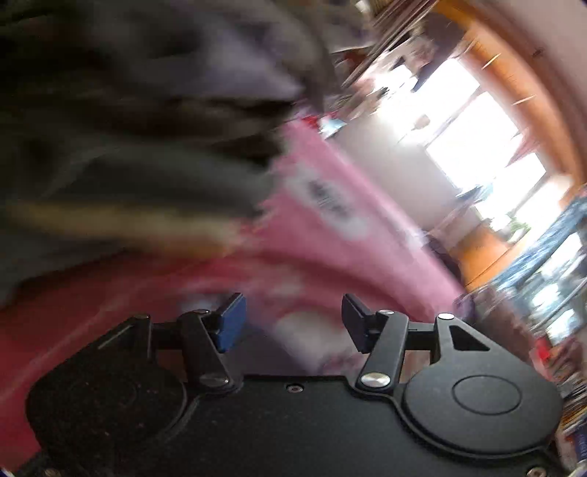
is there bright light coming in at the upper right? yes, there's a bright window-like area up there.
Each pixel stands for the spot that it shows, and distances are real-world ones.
Estimate the distance that separates the point at [441, 184] and the point at [427, 386]. Straight line: 3738 millimeters.
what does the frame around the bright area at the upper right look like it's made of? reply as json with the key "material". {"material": "wood"}
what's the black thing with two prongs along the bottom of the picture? a robot gripper
The point at [441, 184] is how far from the camera? The point at [441, 184] sits about 3186 millimeters away.
Tell me if the point at [290, 303] is farther away than the point at [383, 94]. no
How much distance separates the camera from the pink bedspread near [330, 235]? 444 millimeters, roughly.
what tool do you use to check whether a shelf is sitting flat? a spirit level
